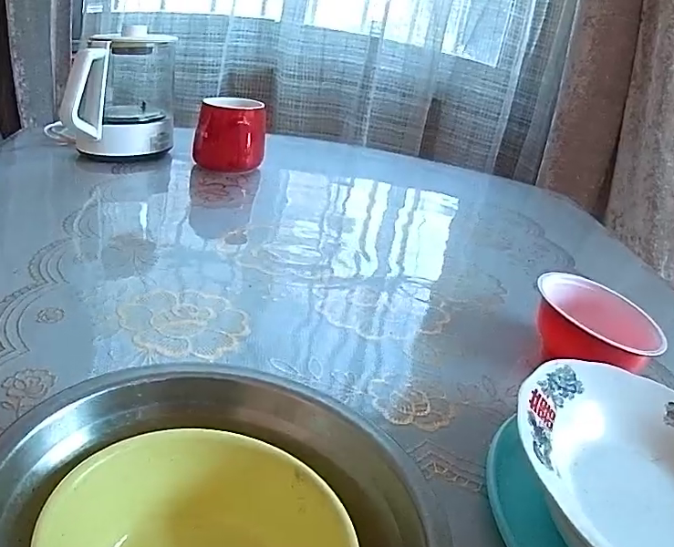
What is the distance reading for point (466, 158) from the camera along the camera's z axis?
4.049ft

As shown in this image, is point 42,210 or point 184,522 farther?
point 42,210

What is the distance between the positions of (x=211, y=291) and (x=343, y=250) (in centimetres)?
16.0

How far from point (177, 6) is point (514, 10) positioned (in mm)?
727

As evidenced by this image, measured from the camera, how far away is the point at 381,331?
0.41 metres

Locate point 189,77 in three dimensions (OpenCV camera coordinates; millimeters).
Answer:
(-295, -426, 1103)

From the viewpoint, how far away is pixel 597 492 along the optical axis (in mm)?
259

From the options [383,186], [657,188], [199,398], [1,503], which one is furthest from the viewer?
[657,188]

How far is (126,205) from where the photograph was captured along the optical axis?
55.3 cm

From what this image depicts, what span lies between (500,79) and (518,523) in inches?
44.84

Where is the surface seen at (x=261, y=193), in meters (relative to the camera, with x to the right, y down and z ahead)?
(-0.085, -0.094, 0.642)

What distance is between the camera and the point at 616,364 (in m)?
0.37

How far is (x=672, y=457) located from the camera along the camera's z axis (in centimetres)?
29.8

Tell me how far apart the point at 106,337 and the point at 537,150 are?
107.3cm

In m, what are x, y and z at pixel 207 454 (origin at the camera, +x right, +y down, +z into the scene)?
(-0.053, 0.072, 0.214)

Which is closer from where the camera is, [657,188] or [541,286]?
[541,286]

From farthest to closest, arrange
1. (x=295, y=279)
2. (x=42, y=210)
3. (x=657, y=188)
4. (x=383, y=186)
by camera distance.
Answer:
(x=657, y=188) → (x=383, y=186) → (x=42, y=210) → (x=295, y=279)

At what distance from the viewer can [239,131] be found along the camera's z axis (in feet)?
2.17

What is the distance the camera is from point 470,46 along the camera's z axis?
1165mm

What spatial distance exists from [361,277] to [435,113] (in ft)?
2.79

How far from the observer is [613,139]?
3.570ft

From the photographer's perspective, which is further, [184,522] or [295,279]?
[295,279]

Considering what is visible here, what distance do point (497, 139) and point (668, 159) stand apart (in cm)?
38.9
